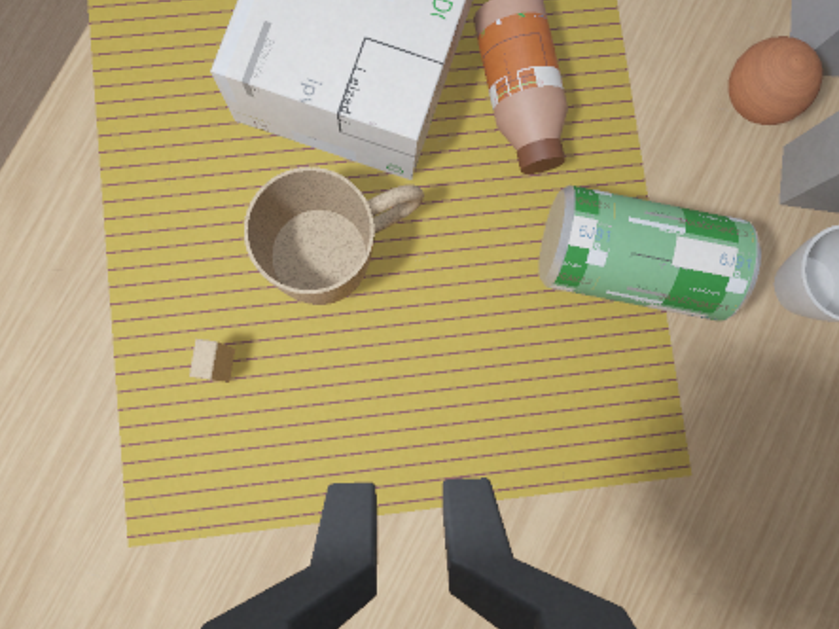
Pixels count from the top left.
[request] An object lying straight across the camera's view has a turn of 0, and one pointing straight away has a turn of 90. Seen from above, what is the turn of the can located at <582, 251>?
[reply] ~11 degrees.
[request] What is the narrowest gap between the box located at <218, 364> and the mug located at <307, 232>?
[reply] ~4.6 centimetres.
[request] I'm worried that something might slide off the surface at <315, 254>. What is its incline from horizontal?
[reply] ~0 degrees.
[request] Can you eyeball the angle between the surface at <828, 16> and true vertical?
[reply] ~0 degrees.
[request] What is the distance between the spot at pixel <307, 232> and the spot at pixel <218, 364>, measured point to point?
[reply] ~10.8 centimetres.
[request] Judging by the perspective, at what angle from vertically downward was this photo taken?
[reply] ~8 degrees.
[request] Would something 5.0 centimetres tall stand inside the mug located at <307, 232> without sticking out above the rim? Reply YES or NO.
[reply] YES.
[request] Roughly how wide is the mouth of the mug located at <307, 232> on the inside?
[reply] ~7.0 centimetres.
